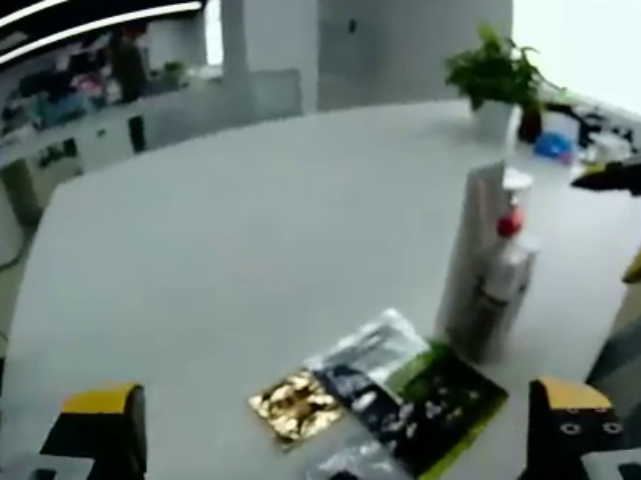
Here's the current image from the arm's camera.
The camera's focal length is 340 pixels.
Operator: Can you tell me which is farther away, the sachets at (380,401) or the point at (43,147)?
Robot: the point at (43,147)
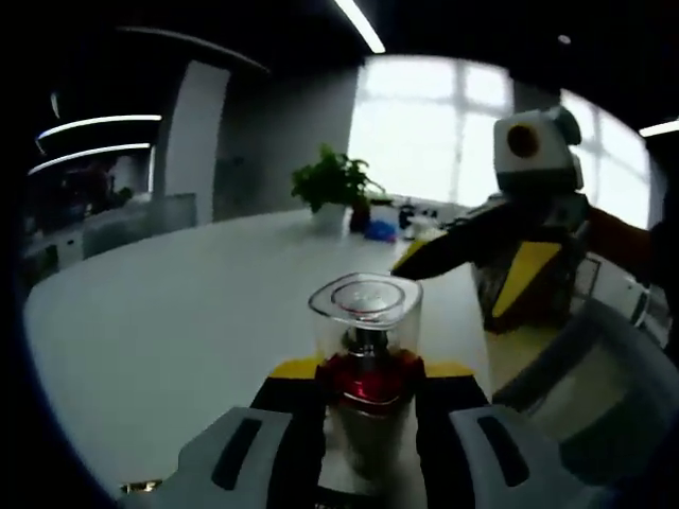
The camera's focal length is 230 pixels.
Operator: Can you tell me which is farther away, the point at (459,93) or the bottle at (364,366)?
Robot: the point at (459,93)
